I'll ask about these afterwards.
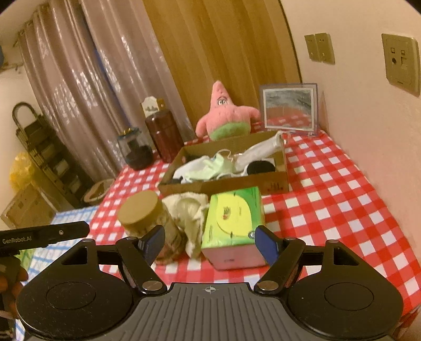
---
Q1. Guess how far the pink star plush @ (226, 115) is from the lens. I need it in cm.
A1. 66.2 cm

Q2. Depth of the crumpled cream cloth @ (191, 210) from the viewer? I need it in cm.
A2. 42.4 cm

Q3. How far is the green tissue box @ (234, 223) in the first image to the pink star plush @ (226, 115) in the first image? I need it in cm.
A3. 44.9 cm

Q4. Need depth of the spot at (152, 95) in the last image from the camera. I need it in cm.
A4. 158.1 cm

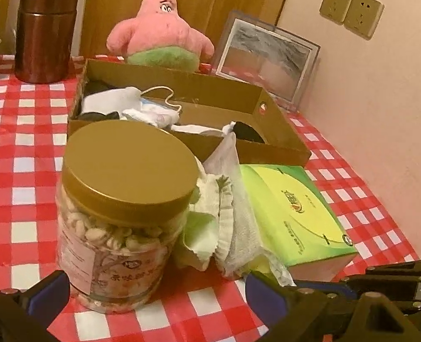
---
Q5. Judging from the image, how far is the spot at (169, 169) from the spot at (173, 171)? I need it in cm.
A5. 0.3 cm

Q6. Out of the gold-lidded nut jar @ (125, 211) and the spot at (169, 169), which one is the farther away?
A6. the spot at (169, 169)

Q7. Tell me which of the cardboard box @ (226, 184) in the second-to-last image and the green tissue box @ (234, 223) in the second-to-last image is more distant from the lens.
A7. the cardboard box

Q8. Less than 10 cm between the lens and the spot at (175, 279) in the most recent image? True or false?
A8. false

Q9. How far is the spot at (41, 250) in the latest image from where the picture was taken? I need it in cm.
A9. 26.0 cm

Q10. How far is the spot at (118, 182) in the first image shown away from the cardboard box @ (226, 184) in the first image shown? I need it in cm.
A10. 53.3 cm

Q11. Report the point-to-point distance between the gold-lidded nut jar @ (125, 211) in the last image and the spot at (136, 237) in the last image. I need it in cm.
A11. 2.9 cm

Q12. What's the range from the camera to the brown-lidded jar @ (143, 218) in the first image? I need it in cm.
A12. 32.3 cm

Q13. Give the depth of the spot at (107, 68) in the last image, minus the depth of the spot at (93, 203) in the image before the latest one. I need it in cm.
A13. -137.0 cm

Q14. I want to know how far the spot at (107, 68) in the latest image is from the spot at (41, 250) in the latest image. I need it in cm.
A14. 35.4 cm

